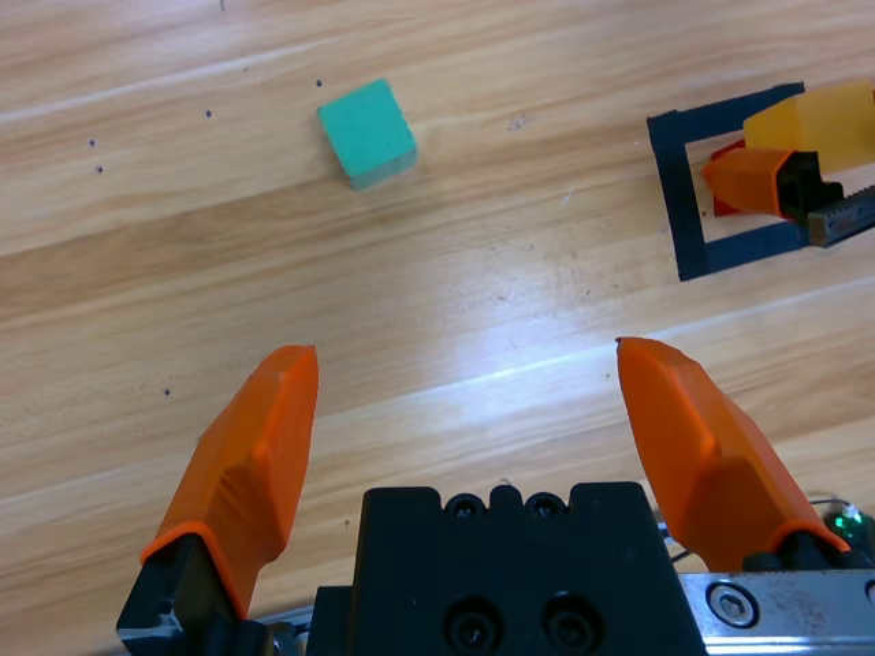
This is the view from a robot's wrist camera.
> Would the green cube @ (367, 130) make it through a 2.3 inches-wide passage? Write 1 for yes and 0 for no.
1
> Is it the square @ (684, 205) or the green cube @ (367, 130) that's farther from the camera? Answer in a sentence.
Between the square @ (684, 205) and the green cube @ (367, 130), the more distant from the lens is the square.
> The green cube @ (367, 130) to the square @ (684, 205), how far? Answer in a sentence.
From the green cube @ (367, 130) to the square @ (684, 205) it is 0.199 metres.
